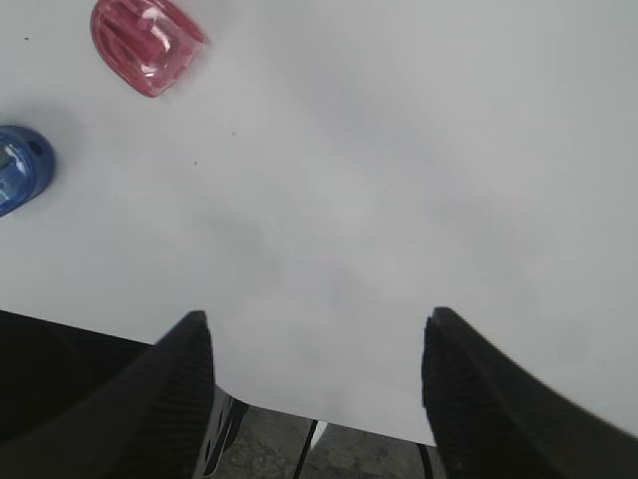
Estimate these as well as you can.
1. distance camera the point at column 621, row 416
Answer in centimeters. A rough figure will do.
~29 cm
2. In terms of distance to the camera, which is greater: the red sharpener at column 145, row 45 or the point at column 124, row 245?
the point at column 124, row 245
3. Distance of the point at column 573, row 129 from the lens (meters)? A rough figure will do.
~0.24 m
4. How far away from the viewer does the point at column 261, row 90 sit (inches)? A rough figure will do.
~9 in
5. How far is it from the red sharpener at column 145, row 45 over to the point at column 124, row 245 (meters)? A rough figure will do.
~0.10 m
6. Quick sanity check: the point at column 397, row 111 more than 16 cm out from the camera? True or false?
true
